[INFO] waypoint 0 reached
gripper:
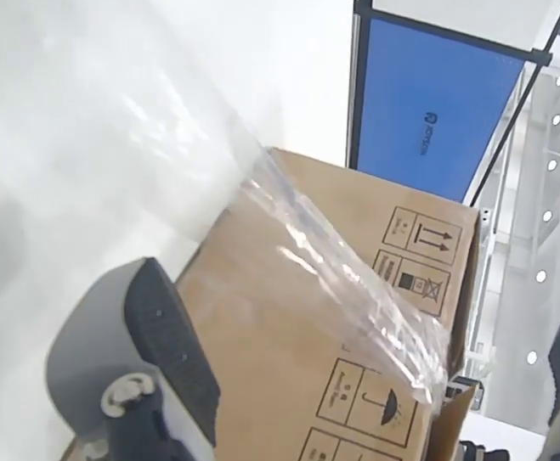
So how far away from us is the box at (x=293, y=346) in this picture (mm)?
223mm

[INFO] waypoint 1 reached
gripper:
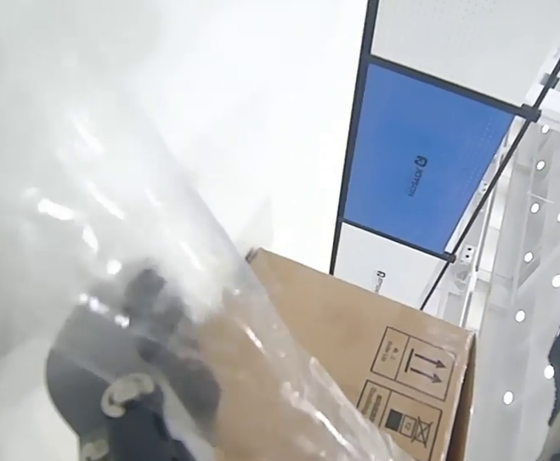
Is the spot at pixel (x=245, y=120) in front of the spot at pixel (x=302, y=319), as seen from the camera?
yep

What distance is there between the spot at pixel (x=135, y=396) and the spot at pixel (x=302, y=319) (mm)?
183mm

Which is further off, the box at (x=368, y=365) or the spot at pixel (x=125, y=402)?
the box at (x=368, y=365)

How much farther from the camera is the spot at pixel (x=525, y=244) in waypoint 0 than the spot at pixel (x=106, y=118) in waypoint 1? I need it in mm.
6572mm

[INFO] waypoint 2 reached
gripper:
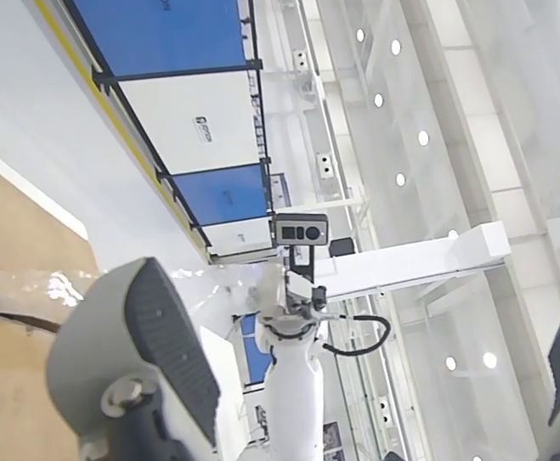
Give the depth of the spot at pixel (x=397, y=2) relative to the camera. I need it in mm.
7182mm

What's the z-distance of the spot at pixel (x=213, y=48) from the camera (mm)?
3131mm

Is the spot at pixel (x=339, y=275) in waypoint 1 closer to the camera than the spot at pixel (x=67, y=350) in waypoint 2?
nope

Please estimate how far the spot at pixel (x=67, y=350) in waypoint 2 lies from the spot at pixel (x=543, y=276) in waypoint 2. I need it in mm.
7043mm

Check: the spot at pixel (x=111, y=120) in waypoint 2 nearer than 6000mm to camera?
yep

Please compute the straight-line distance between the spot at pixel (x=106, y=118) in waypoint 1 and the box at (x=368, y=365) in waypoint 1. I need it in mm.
184mm

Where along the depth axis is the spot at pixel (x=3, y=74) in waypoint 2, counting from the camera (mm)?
2049mm

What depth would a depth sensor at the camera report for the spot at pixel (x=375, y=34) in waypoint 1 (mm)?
2341mm

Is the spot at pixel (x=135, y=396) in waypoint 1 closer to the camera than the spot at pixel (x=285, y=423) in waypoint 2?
yep

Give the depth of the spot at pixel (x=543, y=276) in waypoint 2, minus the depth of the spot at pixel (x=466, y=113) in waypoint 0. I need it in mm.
3172mm

